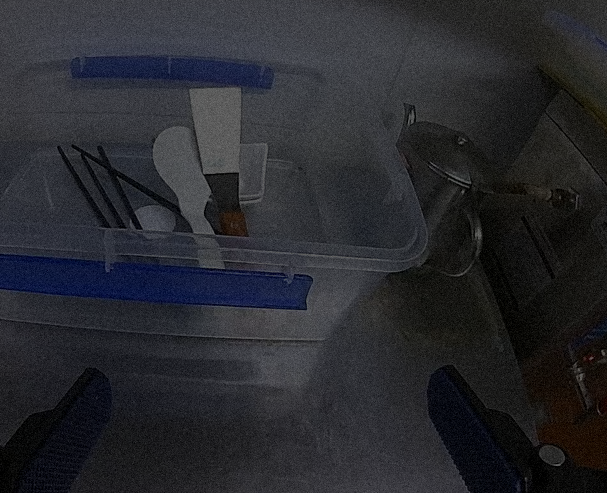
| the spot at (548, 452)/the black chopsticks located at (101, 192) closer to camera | The spot at (548, 452) |
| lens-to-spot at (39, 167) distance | 14.8 inches |
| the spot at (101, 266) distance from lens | 7.7 inches |
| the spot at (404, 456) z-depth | 11.6 inches |
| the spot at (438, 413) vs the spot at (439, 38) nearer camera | The spot at (438, 413) |
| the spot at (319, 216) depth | 16.7 inches |
